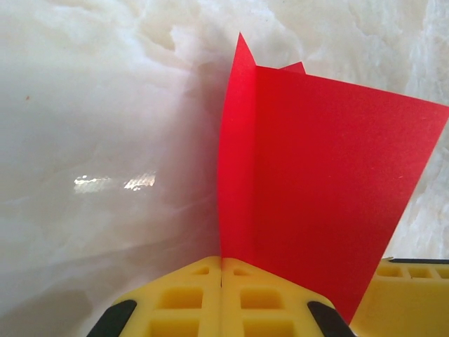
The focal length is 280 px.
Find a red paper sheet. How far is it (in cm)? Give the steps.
Position in the image: (323, 159)
Opposite edges: (220, 153), (400, 215)
Size in pixels = sqrt((400 - 220)^2 + (215 - 153)^2) = 190 px
Real size: about 6.9 cm
Distance = focal length * real size / size in pixels = 280 * 6.9 / 190 = 10.2 cm
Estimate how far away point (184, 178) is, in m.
0.109
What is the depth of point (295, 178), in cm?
10.7
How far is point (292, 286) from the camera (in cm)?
7.1
